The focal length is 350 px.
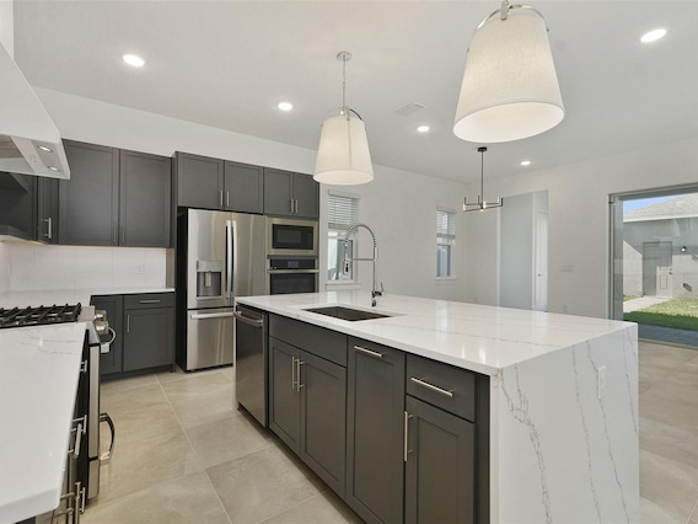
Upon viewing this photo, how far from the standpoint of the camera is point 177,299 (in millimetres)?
3906

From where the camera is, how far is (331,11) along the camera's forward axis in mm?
2320

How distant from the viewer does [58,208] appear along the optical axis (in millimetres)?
3351

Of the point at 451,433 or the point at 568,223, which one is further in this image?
the point at 568,223

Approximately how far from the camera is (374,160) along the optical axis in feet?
19.0

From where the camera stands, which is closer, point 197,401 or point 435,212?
point 197,401

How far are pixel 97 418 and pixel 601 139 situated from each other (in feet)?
19.6

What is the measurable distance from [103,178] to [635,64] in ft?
16.3

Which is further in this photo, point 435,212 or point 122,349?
point 435,212

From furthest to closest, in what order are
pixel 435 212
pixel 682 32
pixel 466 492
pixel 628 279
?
pixel 435 212 → pixel 628 279 → pixel 682 32 → pixel 466 492

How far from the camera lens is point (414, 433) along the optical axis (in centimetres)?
128

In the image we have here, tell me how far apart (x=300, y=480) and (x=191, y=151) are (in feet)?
12.4

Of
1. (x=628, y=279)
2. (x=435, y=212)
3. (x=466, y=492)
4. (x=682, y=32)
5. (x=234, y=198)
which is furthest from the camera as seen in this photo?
(x=435, y=212)

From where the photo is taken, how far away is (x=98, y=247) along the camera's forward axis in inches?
149

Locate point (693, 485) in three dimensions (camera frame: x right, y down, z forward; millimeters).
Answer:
(1919, 1241, 1904)

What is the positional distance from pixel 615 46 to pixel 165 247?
14.9ft

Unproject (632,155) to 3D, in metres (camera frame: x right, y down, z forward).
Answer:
(4.19, -1.57, 5.08)

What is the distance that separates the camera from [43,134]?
1051 mm

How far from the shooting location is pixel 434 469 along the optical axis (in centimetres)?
121

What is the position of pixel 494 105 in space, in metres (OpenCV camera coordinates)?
(0.55, -0.58, 1.29)

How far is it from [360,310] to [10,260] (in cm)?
335

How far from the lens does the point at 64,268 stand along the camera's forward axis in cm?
359

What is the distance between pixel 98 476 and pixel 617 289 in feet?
21.5
